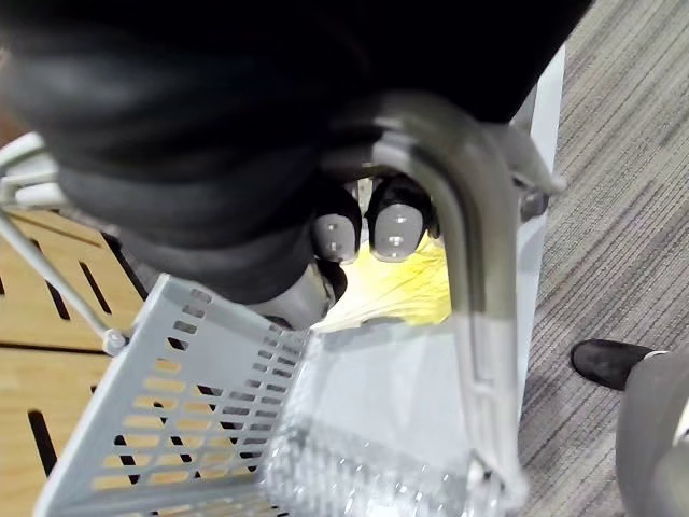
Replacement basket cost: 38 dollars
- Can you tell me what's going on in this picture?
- A dark robotic gripper reaches over a pale basket holding a yellow item and some clear bubble wrap, with striped carpet on one side and a slotted wooden surface on the other.
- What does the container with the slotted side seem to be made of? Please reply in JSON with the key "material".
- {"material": "plastic"}
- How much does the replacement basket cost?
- 38 dollars
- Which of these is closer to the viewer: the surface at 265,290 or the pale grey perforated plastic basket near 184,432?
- The surface at 265,290
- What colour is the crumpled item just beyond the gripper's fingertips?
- Bright yellow
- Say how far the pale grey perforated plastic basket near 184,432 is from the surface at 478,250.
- 0.297 metres
